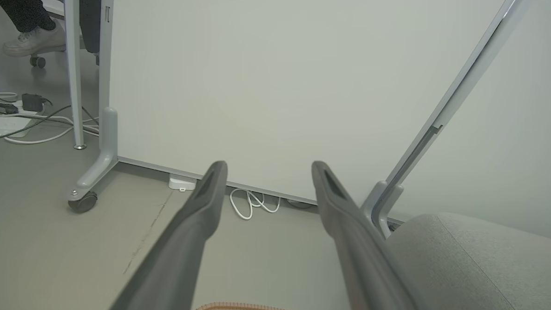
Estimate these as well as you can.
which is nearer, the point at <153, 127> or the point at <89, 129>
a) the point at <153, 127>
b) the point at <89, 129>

a

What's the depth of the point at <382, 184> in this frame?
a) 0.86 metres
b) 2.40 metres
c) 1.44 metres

a

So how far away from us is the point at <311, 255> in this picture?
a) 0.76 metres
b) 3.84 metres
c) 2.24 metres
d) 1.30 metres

a

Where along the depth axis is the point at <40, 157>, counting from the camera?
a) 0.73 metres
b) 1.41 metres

a

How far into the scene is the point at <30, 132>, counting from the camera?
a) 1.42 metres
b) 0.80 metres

b

